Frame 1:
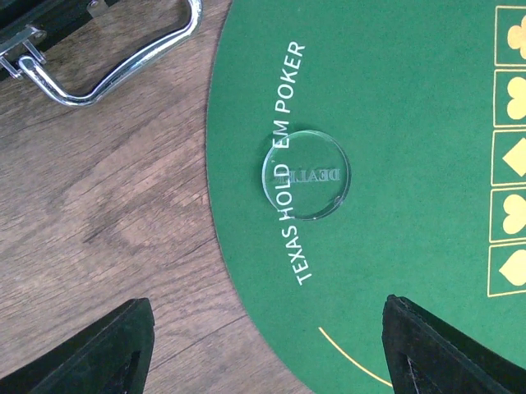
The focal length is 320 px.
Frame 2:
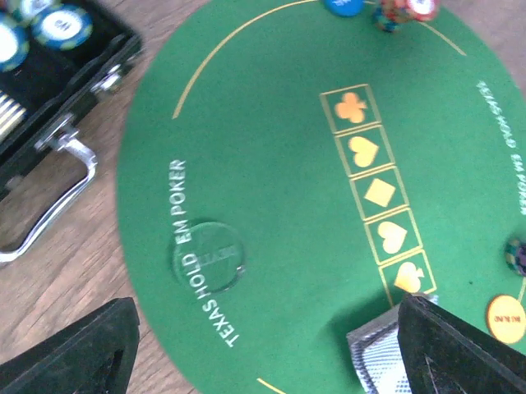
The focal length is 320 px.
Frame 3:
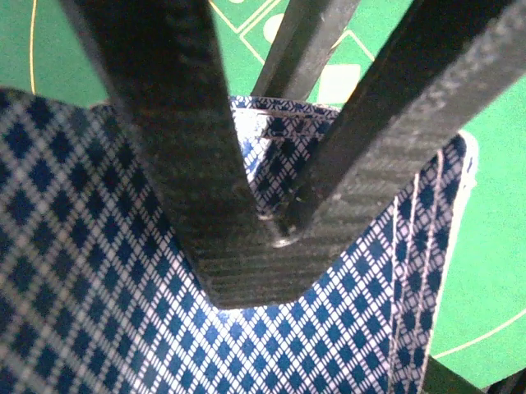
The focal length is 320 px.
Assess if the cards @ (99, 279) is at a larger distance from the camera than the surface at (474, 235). No.
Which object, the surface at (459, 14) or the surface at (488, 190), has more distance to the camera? surface at (488, 190)
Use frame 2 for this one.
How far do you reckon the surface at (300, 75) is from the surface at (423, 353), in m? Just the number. 0.288
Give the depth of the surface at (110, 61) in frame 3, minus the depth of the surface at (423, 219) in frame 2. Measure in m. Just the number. -0.310
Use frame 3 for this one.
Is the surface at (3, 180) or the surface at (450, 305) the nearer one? surface at (3, 180)
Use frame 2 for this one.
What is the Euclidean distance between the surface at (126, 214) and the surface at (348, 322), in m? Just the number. 0.221
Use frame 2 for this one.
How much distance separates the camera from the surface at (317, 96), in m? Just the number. 0.321
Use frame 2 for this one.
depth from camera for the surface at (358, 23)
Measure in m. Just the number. 0.344
